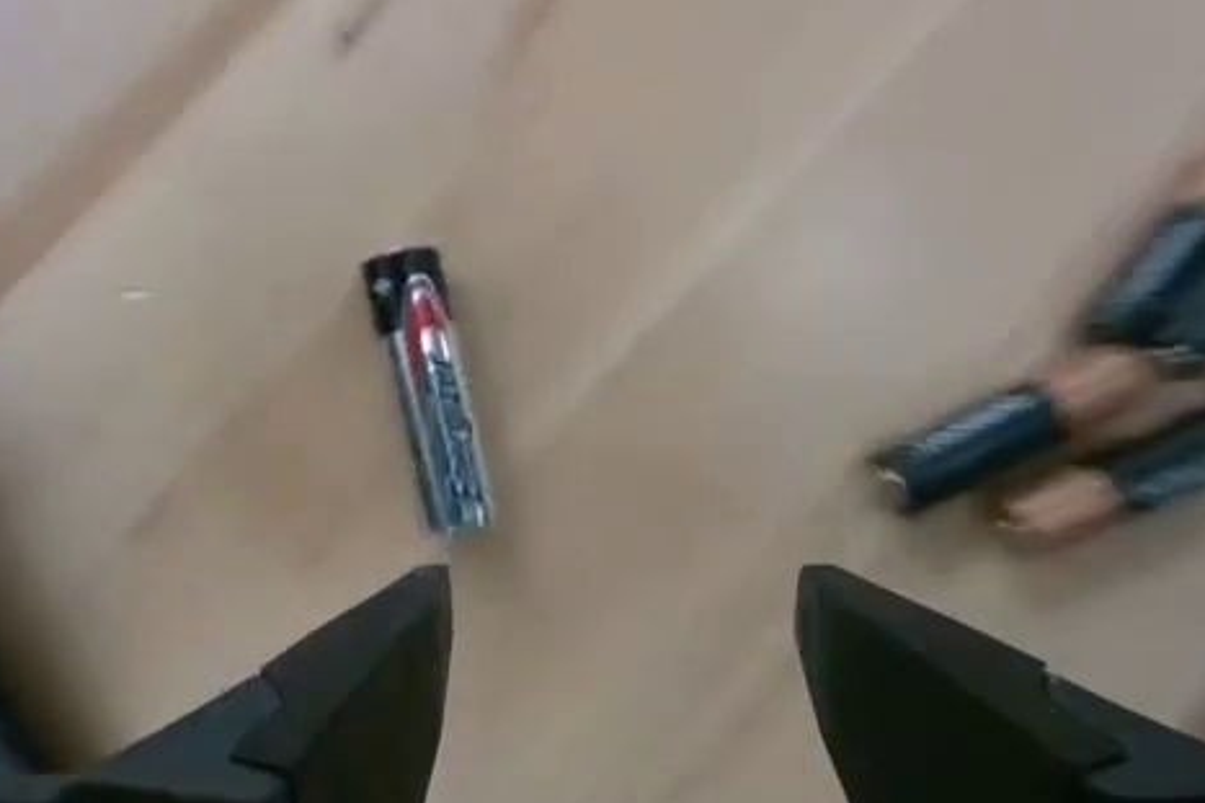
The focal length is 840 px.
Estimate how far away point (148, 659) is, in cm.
15.3
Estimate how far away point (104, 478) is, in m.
0.151
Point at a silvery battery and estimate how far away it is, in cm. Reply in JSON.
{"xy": [429, 391], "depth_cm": 14.4}
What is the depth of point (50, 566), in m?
0.151
